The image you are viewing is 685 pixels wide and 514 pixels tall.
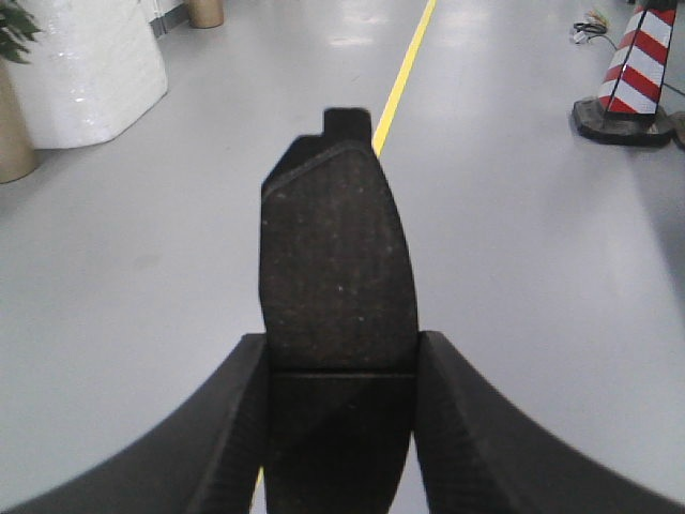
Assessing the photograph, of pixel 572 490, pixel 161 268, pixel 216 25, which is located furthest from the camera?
pixel 216 25

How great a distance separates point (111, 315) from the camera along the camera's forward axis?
5.105 feet

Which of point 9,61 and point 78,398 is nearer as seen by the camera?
point 78,398

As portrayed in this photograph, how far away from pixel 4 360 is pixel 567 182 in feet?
6.410

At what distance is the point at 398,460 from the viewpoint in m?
0.126

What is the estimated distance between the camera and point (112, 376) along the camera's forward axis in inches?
54.38

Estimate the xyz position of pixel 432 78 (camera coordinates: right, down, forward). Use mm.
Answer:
(496, -880, 2885)

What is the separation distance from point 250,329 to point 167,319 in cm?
25.9

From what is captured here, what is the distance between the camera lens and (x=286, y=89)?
111.73 inches

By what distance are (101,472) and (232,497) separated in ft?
0.068

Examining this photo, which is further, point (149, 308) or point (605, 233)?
point (605, 233)

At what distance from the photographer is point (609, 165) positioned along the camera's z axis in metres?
2.126

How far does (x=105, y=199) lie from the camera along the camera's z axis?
205.3 cm

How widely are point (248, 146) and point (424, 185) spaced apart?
0.817 m

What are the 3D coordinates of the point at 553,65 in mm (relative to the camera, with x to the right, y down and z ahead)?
(1181, -972, 2963)

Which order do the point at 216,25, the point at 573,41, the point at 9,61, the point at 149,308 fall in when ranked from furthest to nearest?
the point at 216,25, the point at 573,41, the point at 9,61, the point at 149,308

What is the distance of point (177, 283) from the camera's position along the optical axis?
65.04 inches

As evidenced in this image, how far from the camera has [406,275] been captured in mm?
119

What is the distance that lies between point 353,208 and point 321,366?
0.123ft

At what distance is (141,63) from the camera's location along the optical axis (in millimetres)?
2601

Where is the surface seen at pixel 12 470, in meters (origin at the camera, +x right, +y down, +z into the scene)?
(-0.736, 0.516, 1.186)

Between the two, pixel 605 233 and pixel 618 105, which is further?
pixel 618 105

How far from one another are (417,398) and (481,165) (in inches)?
84.02
